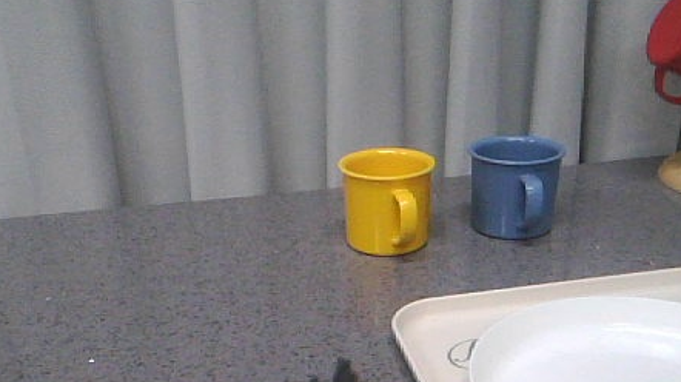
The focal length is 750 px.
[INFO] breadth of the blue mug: 66 mm
